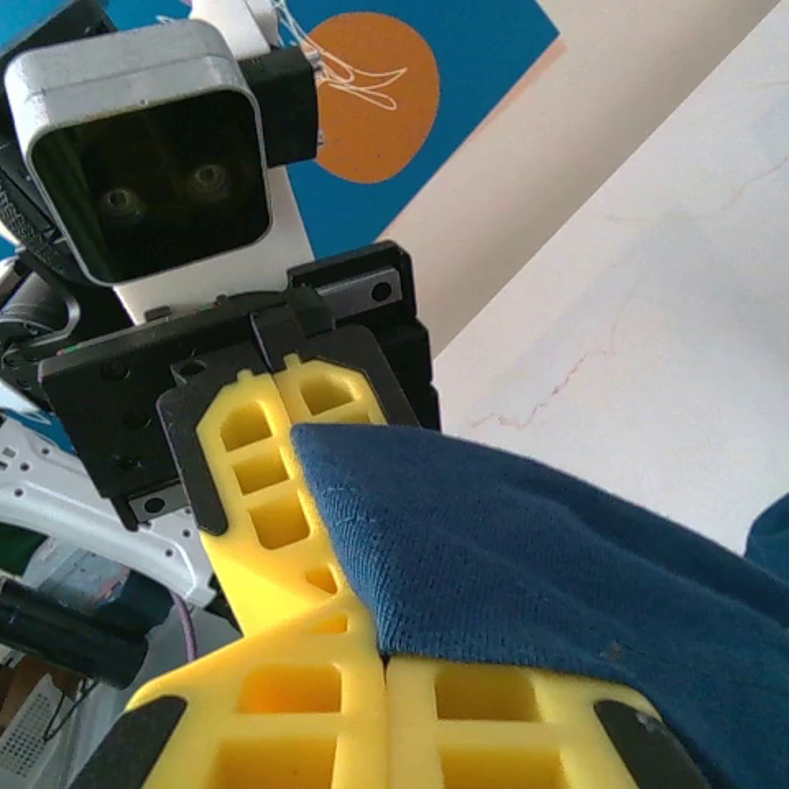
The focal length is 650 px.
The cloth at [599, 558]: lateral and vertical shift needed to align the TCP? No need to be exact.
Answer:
Right 3 cm, then up 1 cm
